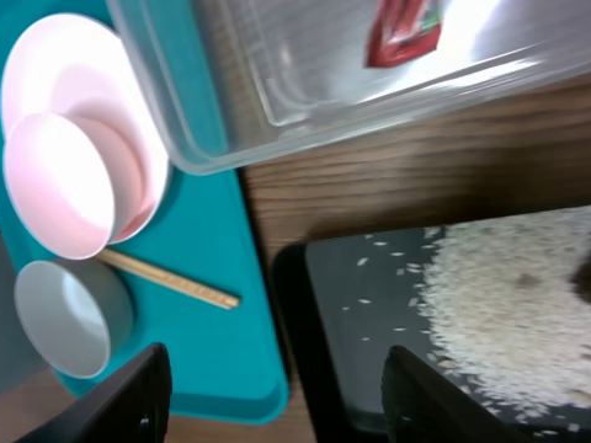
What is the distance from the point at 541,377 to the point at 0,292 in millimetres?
504

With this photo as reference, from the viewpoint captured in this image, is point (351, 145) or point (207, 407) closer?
point (351, 145)

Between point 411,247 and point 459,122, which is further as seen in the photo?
point 411,247

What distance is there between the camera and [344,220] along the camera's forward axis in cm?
28.0

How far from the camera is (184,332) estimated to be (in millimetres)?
368

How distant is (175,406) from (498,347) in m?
0.294

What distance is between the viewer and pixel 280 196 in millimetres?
293

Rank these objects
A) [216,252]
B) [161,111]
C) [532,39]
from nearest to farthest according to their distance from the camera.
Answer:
[161,111] < [532,39] < [216,252]

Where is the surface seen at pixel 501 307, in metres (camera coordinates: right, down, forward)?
(0.127, 0.053, 0.252)

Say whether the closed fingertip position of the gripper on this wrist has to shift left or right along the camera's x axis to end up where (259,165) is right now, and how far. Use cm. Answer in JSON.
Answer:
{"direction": "left", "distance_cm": 2.2}

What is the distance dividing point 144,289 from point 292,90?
23.4cm

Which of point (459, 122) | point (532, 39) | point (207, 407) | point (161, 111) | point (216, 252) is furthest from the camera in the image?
point (207, 407)

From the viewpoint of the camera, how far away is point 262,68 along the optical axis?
10.46 inches

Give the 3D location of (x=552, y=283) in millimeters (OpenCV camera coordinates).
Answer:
(148, 36, 237)

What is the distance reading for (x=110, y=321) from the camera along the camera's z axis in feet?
1.141

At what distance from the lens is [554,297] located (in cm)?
23.9

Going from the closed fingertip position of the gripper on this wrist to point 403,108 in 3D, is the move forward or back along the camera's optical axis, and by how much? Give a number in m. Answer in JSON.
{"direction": "forward", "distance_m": 0.059}

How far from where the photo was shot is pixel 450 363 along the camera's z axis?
27.7cm

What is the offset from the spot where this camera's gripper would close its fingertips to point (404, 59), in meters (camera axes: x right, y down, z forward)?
(0.066, -0.125, 0.131)

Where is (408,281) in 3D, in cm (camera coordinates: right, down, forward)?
(7.5, 4.0, 27.1)

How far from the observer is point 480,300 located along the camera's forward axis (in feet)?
0.840

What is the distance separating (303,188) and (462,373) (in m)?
0.166

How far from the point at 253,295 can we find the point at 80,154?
19.7cm

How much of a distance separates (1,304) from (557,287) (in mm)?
510

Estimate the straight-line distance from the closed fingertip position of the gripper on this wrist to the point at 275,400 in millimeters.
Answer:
271

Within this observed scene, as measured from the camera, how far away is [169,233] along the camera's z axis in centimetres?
34.0

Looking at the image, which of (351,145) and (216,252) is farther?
(216,252)
